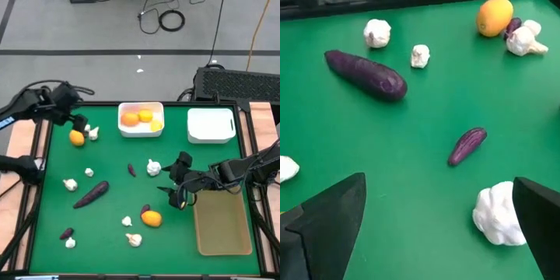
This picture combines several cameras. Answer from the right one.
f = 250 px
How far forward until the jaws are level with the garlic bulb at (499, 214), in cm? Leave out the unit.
8.4
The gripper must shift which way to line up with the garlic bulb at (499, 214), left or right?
right
